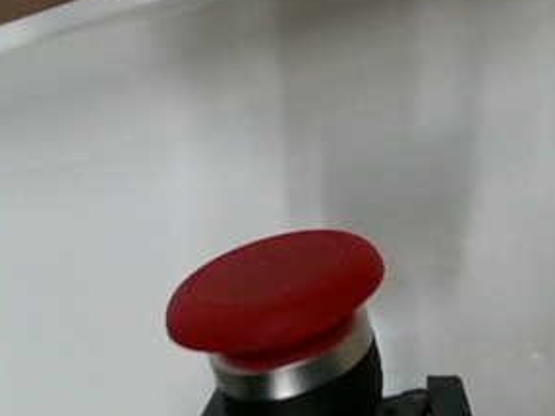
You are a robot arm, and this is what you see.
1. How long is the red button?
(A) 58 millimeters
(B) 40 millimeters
(B)
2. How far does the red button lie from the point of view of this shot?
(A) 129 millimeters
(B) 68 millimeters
(A)
